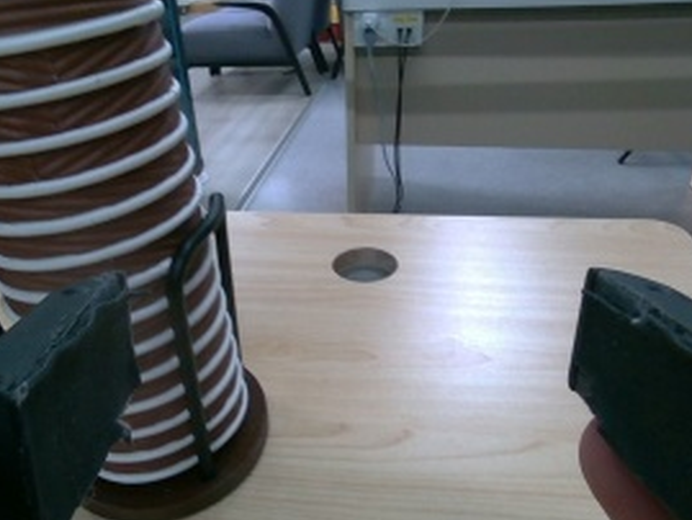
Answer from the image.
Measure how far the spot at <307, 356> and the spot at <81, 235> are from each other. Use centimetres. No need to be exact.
19
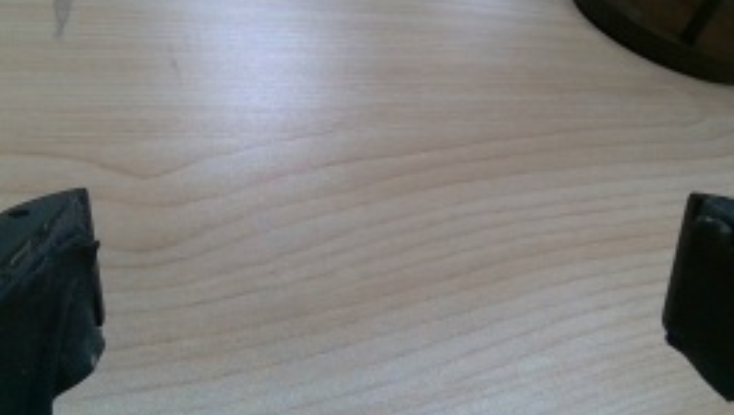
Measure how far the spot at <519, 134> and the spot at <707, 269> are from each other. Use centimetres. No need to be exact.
13
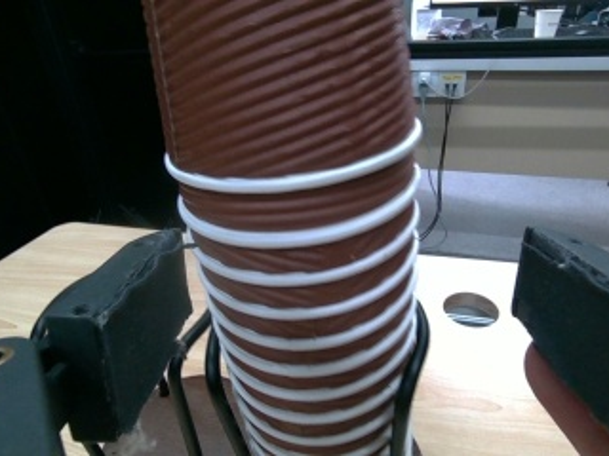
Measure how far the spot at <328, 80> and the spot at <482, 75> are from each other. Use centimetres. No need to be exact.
137
